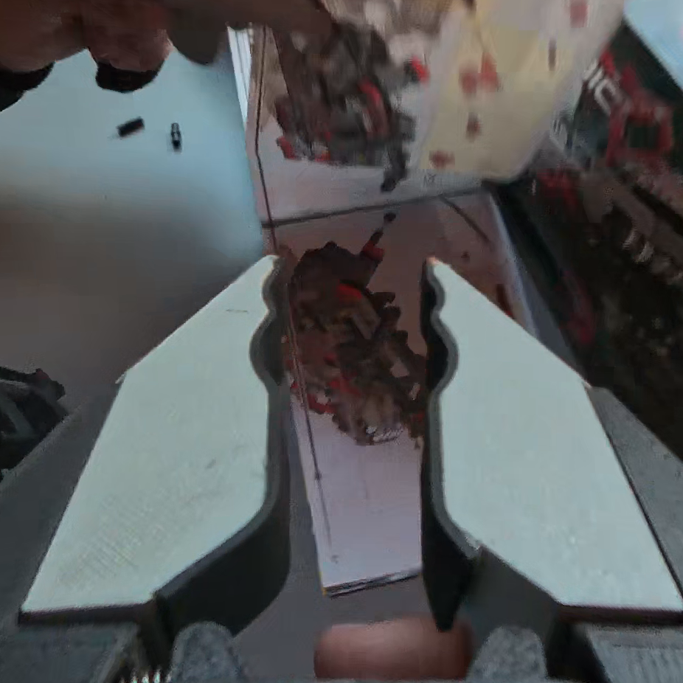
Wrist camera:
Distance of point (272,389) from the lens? Estimated at 10.8 centimetres.
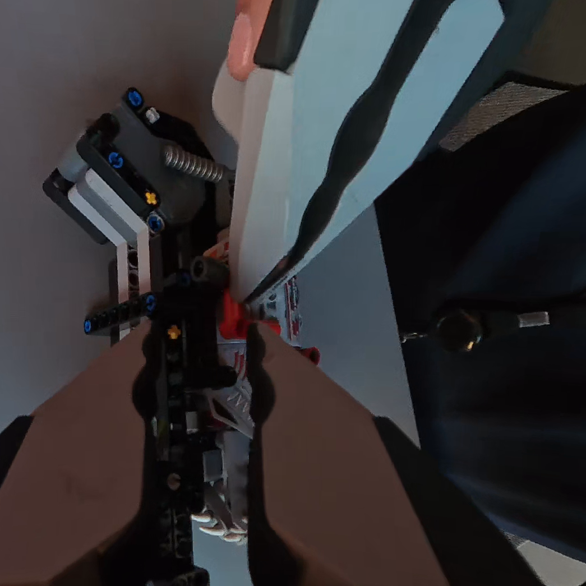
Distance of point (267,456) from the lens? Estimated at 8.1 centimetres.
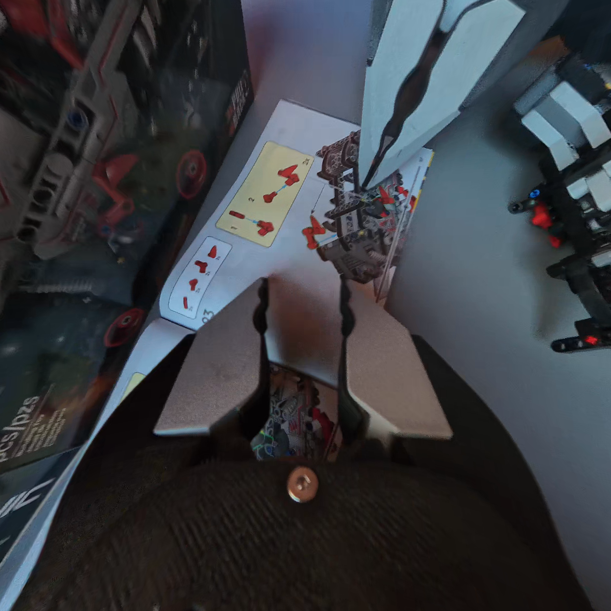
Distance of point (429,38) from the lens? Estimated at 13.2 centimetres.
